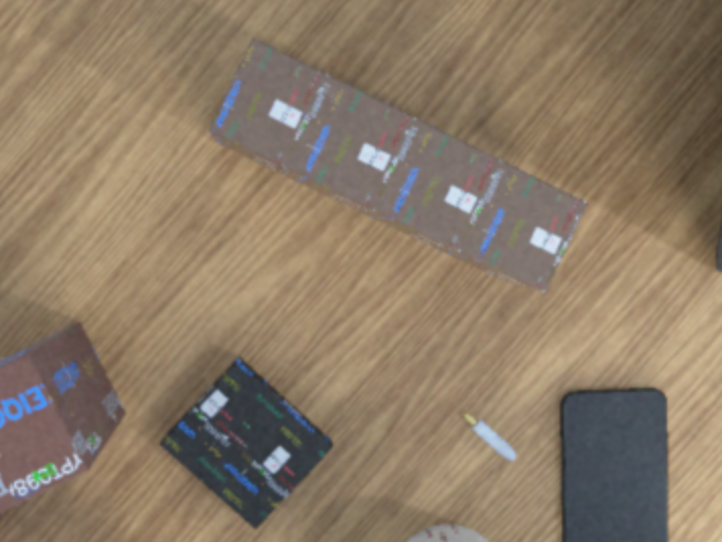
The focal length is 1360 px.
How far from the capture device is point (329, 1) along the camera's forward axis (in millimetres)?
941

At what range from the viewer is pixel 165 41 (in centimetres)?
93.5

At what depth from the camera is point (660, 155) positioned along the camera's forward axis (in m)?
0.962

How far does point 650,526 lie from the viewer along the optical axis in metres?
0.966

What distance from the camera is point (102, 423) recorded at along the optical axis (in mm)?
841

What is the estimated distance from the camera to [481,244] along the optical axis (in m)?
0.796

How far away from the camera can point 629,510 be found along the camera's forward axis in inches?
37.96

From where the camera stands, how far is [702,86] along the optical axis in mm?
962

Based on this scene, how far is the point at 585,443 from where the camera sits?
96.0cm
